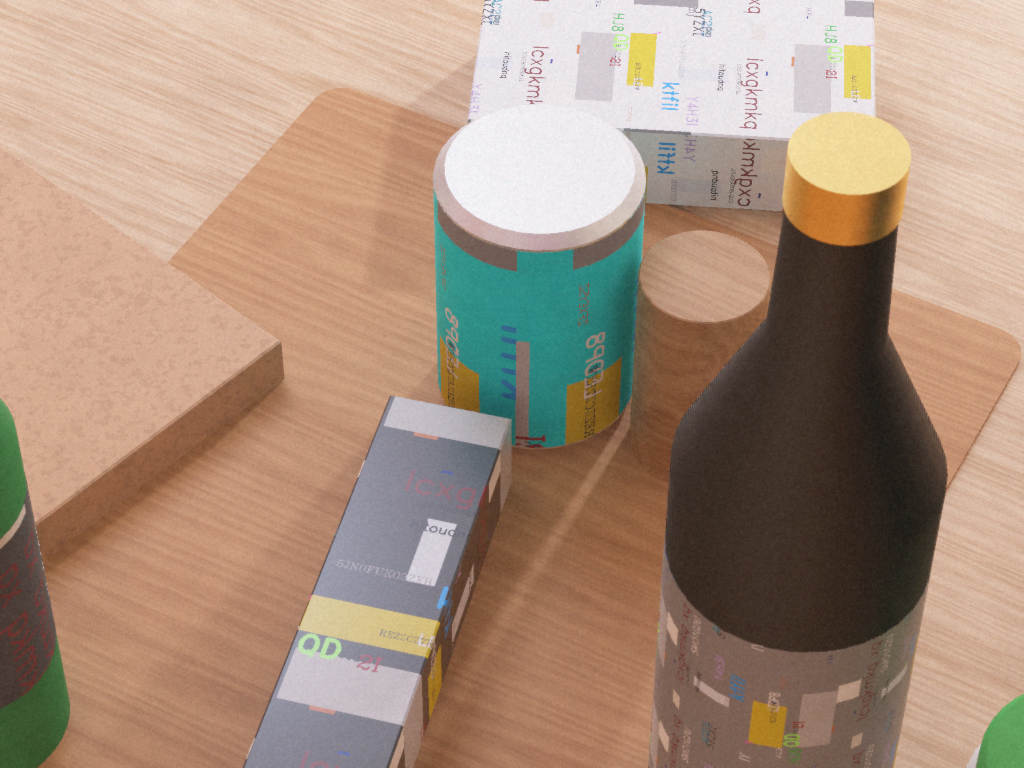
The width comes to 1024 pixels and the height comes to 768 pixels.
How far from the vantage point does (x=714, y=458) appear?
2.353 ft

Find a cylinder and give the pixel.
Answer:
(688,330)

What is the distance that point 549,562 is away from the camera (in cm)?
95.3

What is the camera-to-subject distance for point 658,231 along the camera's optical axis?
42.04 inches

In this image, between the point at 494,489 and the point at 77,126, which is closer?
the point at 494,489

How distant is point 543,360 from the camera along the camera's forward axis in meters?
0.95

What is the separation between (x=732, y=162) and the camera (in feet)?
3.47

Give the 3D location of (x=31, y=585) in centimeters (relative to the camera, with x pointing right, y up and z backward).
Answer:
(-15.0, -6.3, -84.0)

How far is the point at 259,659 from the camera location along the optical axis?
3.029 feet

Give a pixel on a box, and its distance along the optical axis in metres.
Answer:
[685, 81], 1.069 metres

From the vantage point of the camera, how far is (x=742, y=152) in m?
1.05

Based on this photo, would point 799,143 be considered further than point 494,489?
No

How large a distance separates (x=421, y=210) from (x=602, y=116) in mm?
83

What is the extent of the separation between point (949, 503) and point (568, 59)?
0.24 m

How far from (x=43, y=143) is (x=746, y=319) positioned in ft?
1.11

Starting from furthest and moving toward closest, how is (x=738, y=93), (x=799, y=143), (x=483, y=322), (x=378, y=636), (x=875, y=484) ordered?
(x=738, y=93) → (x=483, y=322) → (x=378, y=636) → (x=875, y=484) → (x=799, y=143)

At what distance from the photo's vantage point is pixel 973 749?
901 mm

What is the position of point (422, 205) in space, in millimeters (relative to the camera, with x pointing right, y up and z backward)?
(-36, 72, -1077)

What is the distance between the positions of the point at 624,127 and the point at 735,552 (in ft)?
1.19
